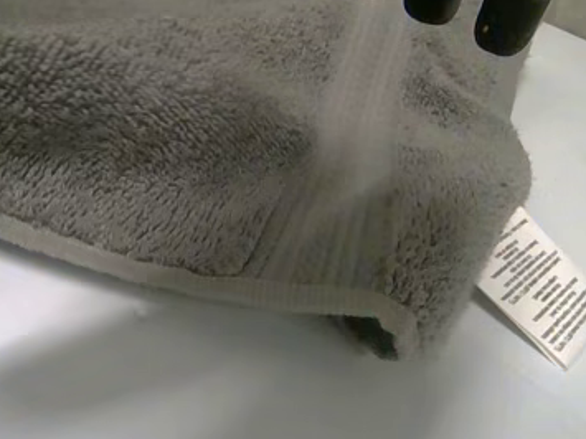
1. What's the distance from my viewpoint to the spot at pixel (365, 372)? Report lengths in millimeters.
174 mm
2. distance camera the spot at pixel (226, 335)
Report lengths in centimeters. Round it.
17 cm
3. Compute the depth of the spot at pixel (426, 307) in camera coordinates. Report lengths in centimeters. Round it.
18 cm
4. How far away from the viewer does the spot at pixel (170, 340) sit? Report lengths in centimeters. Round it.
16 cm
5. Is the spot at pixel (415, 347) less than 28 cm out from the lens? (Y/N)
Y
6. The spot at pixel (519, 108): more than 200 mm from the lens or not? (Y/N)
Y
